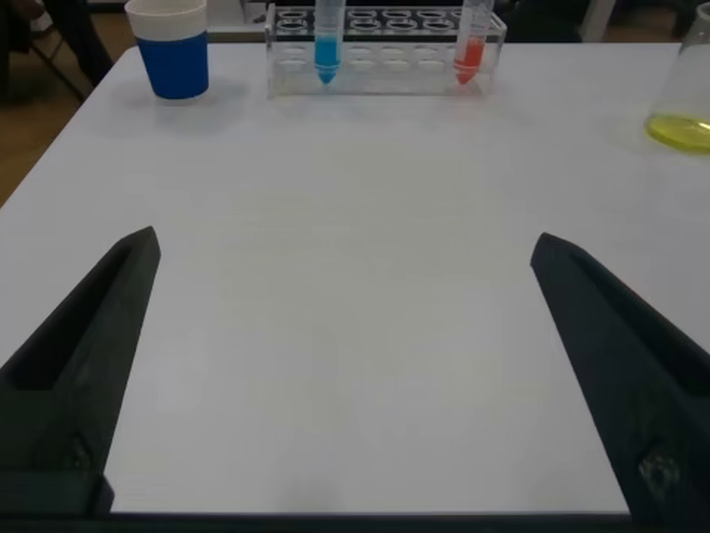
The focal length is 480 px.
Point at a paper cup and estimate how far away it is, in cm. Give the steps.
Location: (169, 21)
Endpoints: (140, 50), (205, 49)
Span in pixels = √((205 − 140)² + (50 − 49)²) = 65 px
Physical span ≈ 6.2 cm
Depth = focal length × physical span / span in pixels = 480 × 6.2 / 65 = 45.8 cm
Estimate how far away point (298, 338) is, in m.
0.284
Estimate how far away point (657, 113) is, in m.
0.434
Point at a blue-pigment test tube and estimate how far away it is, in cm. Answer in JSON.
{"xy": [327, 68], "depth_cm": 49.3}
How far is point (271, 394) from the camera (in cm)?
25.8
